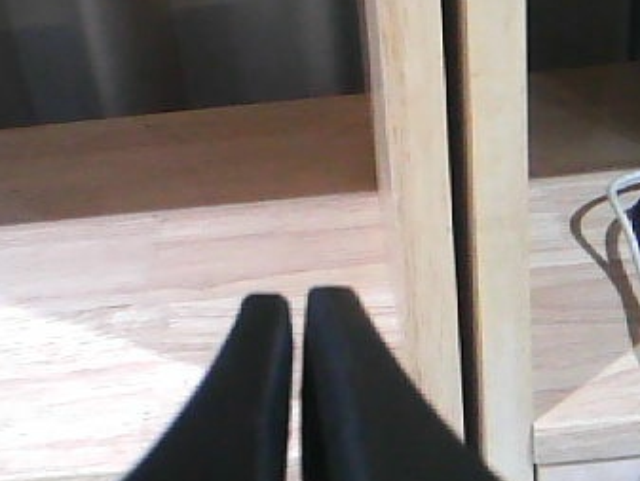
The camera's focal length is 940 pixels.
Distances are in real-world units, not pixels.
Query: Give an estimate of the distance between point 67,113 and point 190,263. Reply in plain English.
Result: approx 281 mm
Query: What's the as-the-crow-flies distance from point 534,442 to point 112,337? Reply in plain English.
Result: Straight line: 176 mm.
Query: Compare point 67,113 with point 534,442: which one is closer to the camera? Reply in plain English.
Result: Point 534,442.
